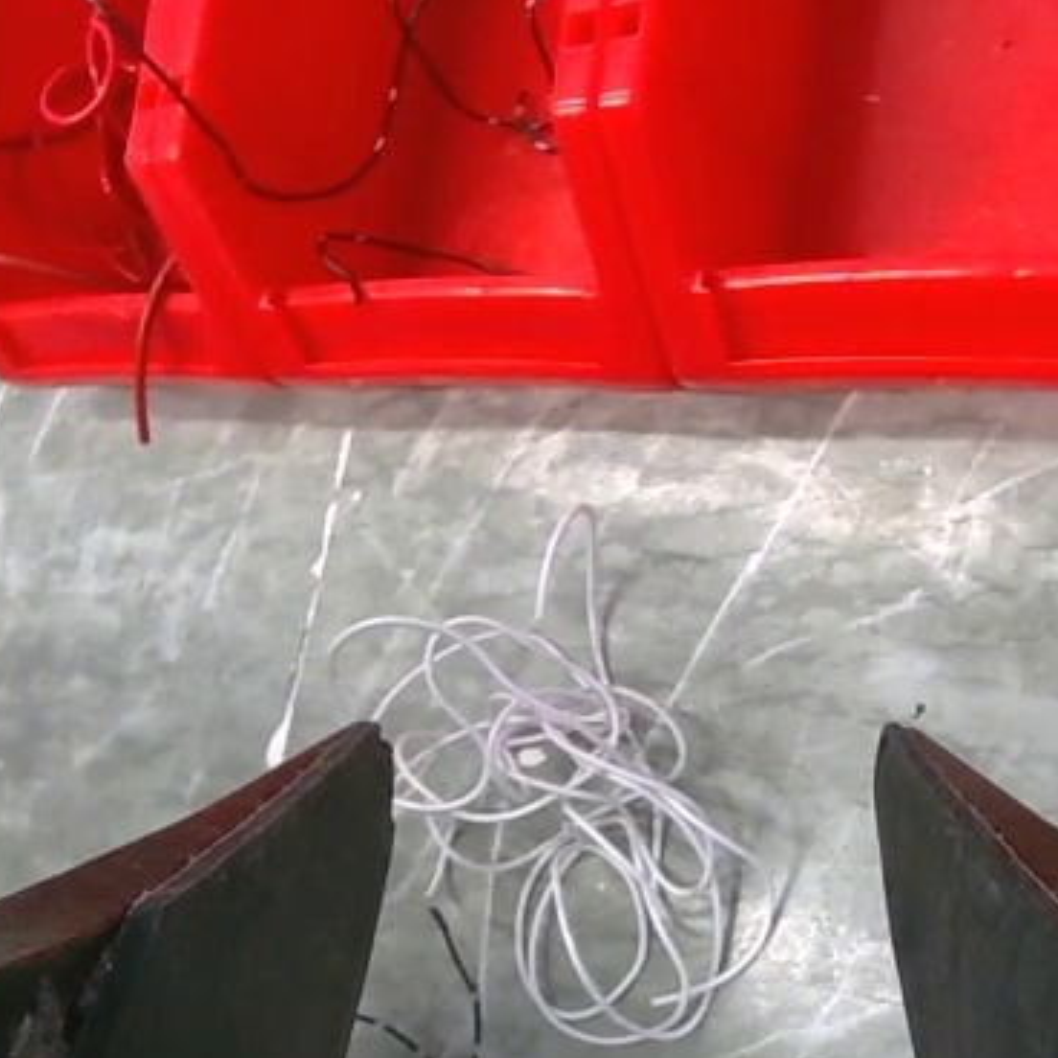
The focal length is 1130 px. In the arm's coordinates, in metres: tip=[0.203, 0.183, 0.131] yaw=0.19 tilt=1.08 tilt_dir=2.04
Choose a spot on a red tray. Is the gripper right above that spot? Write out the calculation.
Red tray: pixel (927, 153)
Where the gripper would land: (896, 755)
Offset right in the image ≈ 0.012 m
Offset up in the image ≈ 0.140 m
Image right, in the arm's axes = (cos(yaw), sin(yaw)) = (cos(0.19), sin(0.19)) = (0.982, 0.189)
Image up, in the arm's axes = (-sin(yaw), cos(yaw)) = (-0.189, 0.982)
Move = offset right · image right + offset up · image up = 0.012 · (0.982, 0.189) + 0.140 · (-0.189, 0.982) = (-0.015, 0.140) m
Target = tip + move = (0.203, 0.183) + (-0.015, 0.140) = (0.188, 0.323) m
Distance to move = √((-0.015)² + 0.140²) = 0.141 m
Lined up (within 0.02 m)? 0.141 ≥ 0.02, so no
